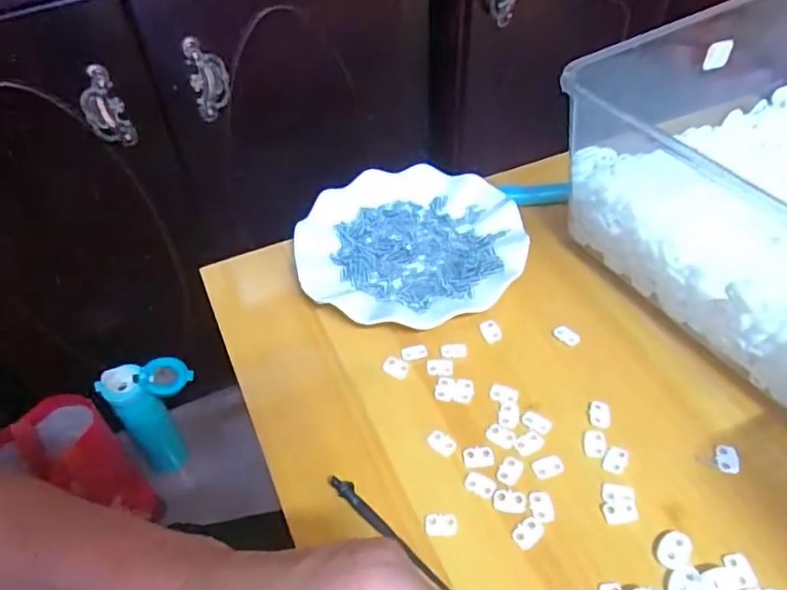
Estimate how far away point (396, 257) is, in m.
0.494
